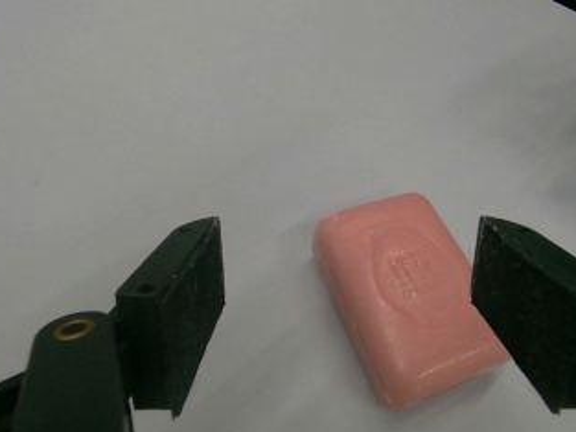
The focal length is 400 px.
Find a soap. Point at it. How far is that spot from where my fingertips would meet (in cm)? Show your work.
Where the fingertips would meet: pixel (341, 247), depth ≈ 11.4 cm
Soap: pixel (411, 295), depth ≈ 14.5 cm
Forward = object depth - fingertip depth = 14.5 - 11.4 = 3.1 cm
Right of the fingertips ≈ 2.8 cm
Down from the fingertips ≈ 1.9 cm
Distance = √(forward² + right² + down²) = √(3.1² + 2.8² + 1.9²) = 4.6 cm
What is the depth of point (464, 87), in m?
0.27
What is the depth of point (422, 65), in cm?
27.4
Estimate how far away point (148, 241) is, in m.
0.18
